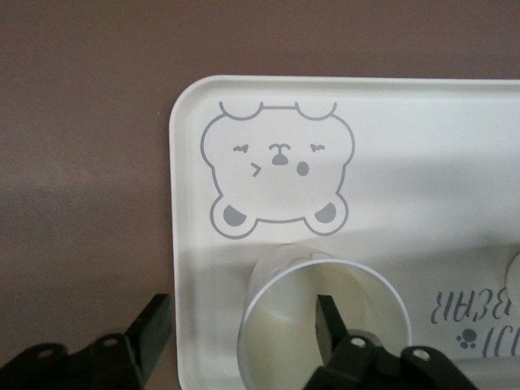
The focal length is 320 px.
Measured along the approach axis, the fingertips are short of the tray at [455, 204] by 6.6 centimeters.
In the wrist camera view, aligning the jaws with the tray at [455, 204] takes a move of 14.9 centimeters right and 5.2 centimeters up.
